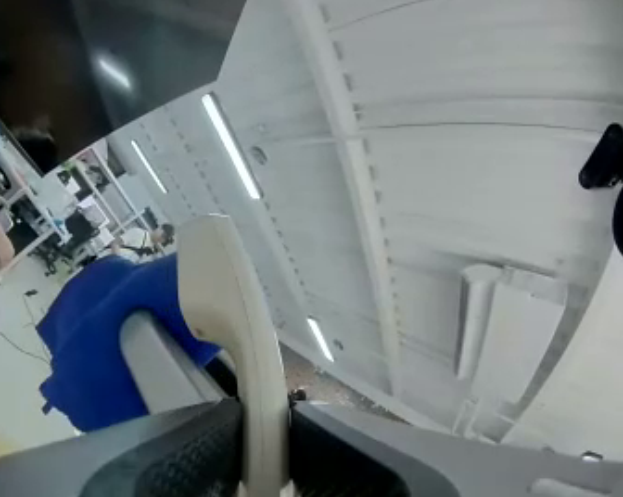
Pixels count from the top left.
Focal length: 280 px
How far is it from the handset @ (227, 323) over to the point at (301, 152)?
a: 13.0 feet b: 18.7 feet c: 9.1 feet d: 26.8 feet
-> c
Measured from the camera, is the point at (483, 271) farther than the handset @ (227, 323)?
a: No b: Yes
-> b
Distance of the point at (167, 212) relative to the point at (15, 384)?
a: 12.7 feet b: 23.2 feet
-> a
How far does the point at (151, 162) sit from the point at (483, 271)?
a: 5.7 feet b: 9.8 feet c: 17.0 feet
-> c
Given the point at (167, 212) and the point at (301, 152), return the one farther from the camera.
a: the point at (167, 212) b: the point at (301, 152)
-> a
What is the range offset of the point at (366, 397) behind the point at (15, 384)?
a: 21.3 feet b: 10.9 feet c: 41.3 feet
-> b
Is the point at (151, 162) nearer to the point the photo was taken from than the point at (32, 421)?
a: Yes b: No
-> b
